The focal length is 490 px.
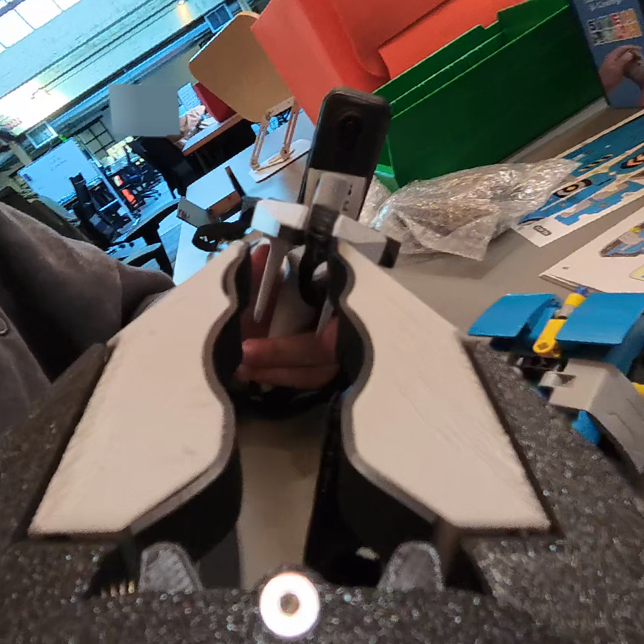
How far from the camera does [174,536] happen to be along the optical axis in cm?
6.8

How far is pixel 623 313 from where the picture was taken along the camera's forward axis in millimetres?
197

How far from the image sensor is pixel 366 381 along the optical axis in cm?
8.7

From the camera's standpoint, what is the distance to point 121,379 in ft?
0.277

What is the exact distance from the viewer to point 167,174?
10.700 ft

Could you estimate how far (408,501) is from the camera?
0.224 ft

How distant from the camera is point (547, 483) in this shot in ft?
0.235
